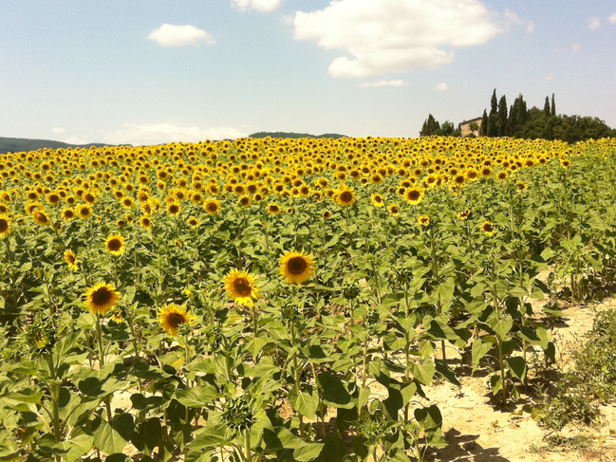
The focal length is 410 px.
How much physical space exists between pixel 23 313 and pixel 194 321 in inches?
132

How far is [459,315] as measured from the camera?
248 inches

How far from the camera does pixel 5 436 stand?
2648 mm

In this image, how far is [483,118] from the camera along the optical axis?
71675 millimetres

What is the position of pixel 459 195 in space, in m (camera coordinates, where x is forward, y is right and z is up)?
(9.34, 3.44, 0.80)

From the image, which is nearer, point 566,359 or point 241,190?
point 566,359

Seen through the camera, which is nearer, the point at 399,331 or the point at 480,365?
the point at 399,331

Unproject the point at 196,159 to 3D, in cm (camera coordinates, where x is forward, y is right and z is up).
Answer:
(1966, -535, 341)

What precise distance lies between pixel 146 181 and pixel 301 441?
12.2 metres

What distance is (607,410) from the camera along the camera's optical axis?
154 inches

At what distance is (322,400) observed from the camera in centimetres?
326

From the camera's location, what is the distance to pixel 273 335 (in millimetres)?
3321

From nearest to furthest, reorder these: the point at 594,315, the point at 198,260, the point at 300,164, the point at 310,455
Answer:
the point at 310,455, the point at 594,315, the point at 198,260, the point at 300,164

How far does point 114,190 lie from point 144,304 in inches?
257

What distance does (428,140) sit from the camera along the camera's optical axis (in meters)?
27.5

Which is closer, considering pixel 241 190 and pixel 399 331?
pixel 399 331

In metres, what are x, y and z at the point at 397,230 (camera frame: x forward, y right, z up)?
(7.55, 1.63, 0.02)

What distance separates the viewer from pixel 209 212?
877 cm

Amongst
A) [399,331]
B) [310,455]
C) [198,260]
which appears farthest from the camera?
[198,260]

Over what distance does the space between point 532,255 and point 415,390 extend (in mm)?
2709

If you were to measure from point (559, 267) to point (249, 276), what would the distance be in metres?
5.21

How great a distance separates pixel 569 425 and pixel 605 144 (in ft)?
88.1

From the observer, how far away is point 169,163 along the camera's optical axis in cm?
1708
